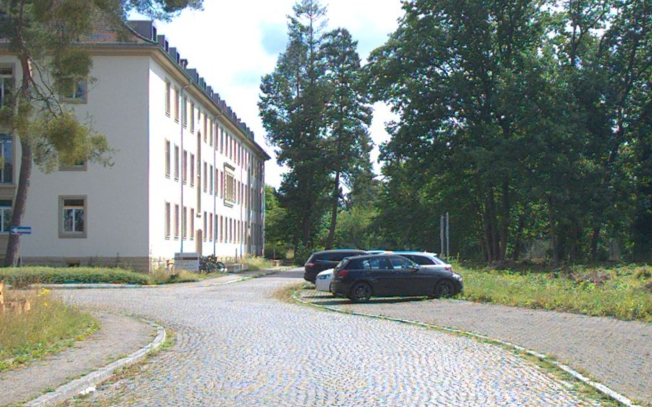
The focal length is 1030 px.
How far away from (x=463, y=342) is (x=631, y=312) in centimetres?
765

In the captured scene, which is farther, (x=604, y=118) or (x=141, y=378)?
(x=604, y=118)

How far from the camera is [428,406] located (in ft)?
33.1

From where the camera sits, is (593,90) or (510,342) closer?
(510,342)

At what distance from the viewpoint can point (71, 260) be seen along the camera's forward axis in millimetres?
57193

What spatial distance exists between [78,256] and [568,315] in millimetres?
37285

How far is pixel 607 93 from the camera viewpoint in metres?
73.2

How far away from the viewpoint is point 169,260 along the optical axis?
6235 centimetres

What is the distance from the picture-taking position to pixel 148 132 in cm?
5734

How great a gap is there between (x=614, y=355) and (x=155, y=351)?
23.4ft

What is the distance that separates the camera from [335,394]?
437 inches

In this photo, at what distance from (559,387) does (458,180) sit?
67.9 metres

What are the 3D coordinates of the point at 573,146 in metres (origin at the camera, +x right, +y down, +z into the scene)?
(17.40, -3.88, 71.95)

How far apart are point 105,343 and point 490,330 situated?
8.48 meters

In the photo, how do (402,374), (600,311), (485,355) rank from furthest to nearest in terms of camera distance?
1. (600,311)
2. (485,355)
3. (402,374)

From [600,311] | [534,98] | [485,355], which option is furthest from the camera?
[534,98]

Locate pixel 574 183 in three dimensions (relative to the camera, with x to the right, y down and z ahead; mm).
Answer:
(16971, -1323, 69773)

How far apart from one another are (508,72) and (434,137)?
7999 mm

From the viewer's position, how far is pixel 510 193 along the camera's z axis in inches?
3103

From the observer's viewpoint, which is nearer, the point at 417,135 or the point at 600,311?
the point at 600,311

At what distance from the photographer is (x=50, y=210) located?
188 ft

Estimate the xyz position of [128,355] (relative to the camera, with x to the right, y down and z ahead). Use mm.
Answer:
(-2908, 2137, 15256)

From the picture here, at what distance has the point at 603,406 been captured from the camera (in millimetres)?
10729
